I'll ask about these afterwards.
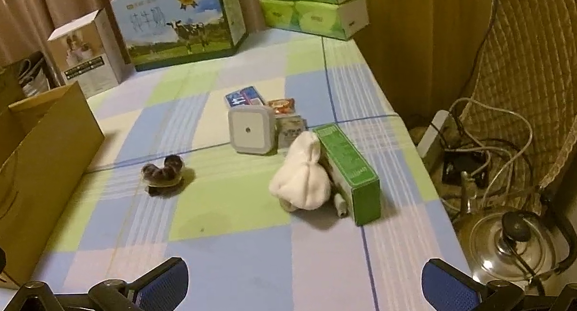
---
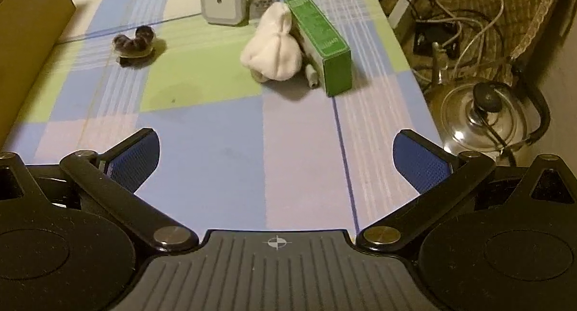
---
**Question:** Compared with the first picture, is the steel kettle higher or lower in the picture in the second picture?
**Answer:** Higher

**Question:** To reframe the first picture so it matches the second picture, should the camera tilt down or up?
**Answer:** Down

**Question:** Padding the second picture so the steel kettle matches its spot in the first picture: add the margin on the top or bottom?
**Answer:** Top

